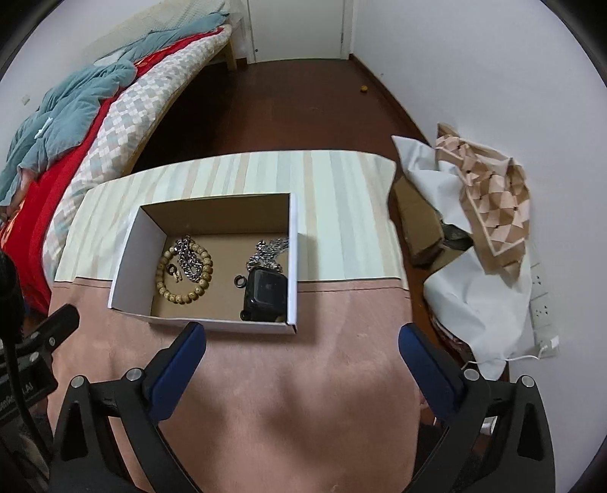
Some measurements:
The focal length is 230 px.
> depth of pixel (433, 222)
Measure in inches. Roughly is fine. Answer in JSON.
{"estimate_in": 23}
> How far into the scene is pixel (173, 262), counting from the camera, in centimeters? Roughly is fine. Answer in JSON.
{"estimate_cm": 26}
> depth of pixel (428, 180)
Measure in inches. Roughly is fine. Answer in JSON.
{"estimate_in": 23}
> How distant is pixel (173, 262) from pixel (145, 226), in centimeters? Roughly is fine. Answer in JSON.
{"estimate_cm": 6}
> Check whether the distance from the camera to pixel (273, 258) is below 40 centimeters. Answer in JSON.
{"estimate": true}
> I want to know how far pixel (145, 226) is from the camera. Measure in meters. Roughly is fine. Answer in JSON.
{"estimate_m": 0.22}
